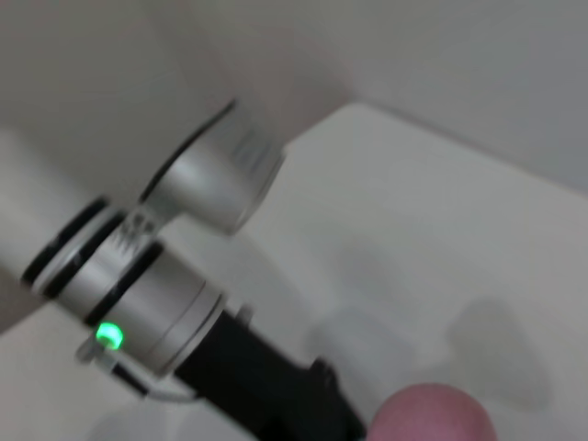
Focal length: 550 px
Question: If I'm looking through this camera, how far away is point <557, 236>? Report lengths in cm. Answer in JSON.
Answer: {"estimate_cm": 48.4}

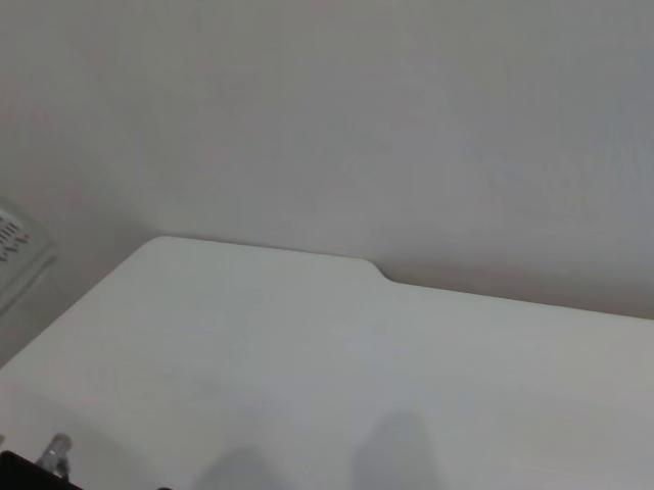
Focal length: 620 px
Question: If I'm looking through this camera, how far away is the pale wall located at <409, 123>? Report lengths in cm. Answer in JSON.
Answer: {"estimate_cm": 43.6}

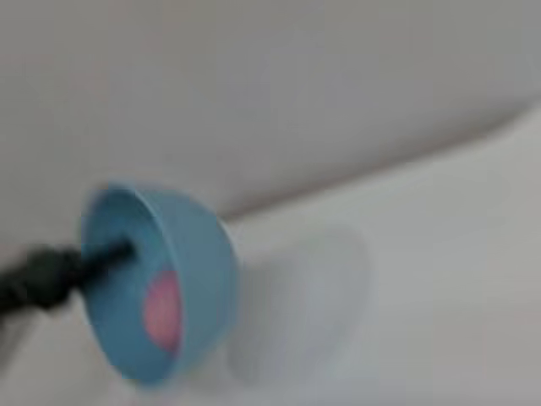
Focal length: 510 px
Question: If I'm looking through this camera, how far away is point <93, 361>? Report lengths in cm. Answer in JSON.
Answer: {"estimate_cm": 61.6}

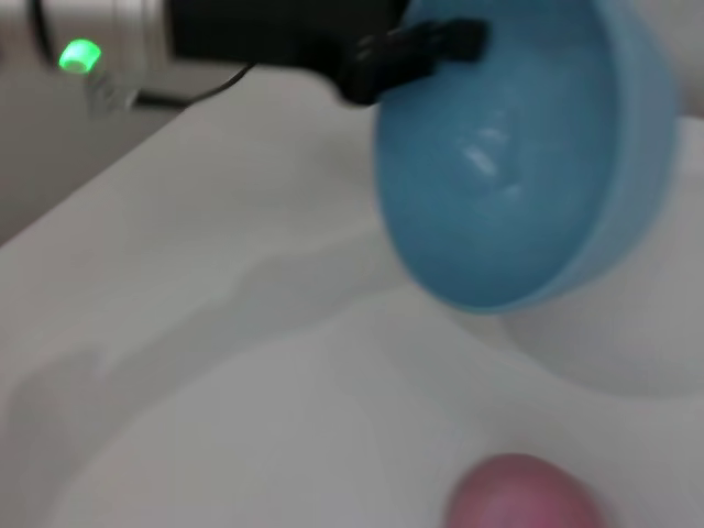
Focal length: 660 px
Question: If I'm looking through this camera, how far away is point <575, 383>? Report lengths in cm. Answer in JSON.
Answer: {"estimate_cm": 32.9}

